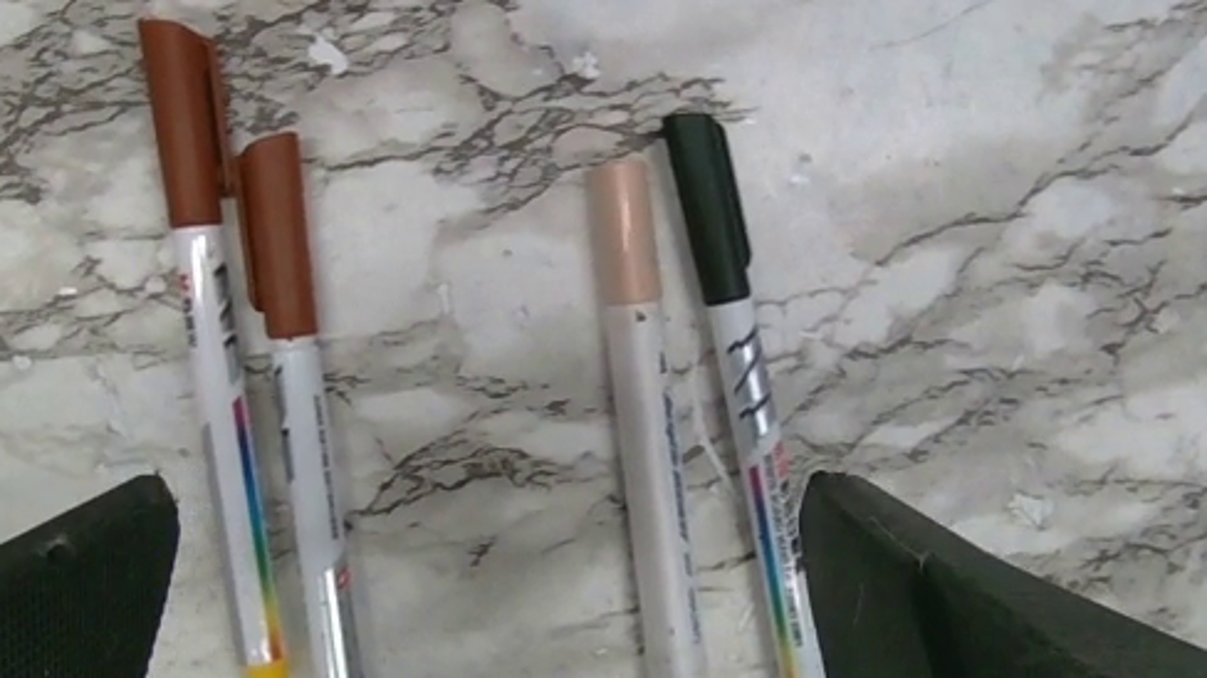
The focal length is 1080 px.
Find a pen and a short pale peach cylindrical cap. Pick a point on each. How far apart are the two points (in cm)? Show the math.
Pen: at (696, 139), depth: about 22.8 cm
Short pale peach cylindrical cap: at (622, 216), depth: about 23.4 cm
Difference across the image: about 2.2 cm
Depth difference = 23.4 - 22.8 = 0.6 cm
Distance = sqrt(difference across the image^2 + depth difference^2) = sqrt(2.2^2 + 0.6^2) = 2.3 cm
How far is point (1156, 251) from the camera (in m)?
0.25
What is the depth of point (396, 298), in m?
0.23
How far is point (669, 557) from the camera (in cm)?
23.9
